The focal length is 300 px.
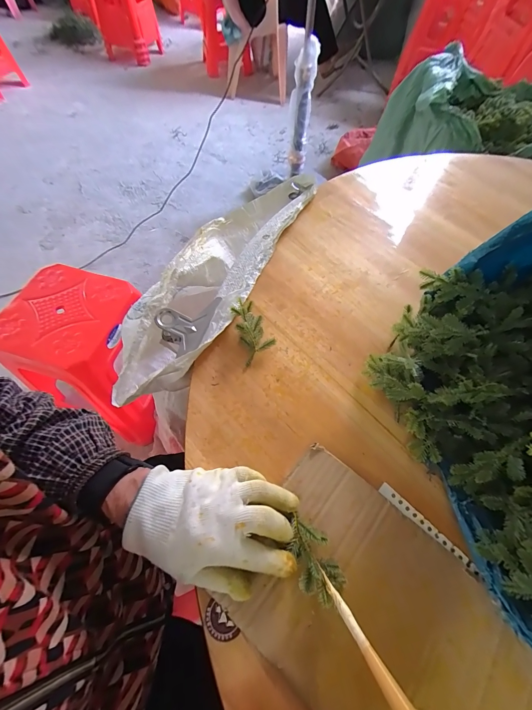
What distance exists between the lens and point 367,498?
0.993 feet

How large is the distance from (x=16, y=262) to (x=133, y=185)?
72.3 cm

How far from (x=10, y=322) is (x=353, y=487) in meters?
0.840

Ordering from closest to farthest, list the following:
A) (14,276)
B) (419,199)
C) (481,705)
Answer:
1. (481,705)
2. (419,199)
3. (14,276)

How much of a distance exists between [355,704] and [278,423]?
22.7 centimetres

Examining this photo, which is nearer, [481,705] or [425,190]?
[481,705]

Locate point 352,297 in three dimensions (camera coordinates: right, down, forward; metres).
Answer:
(0.129, -0.086, 0.443)

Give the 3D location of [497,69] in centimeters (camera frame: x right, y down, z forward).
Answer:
(100.5, -123.7, 129.6)

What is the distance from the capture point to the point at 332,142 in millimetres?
2138

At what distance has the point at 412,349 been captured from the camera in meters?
0.364

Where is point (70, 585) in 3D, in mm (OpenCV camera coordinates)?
(-176, 207, 269)

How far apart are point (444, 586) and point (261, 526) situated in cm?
18.1

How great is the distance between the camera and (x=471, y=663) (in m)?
0.248

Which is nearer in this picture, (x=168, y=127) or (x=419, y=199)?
(x=419, y=199)

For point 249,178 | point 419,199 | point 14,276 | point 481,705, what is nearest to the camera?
point 481,705

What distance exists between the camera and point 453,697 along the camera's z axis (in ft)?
0.777

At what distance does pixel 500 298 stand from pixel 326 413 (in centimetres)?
24.5

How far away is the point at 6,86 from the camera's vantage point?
1852mm

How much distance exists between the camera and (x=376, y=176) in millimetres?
617

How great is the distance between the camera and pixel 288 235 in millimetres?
502

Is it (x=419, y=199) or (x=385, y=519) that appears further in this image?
(x=419, y=199)

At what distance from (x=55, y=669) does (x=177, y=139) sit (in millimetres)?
2408

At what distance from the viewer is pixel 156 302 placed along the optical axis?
385 millimetres
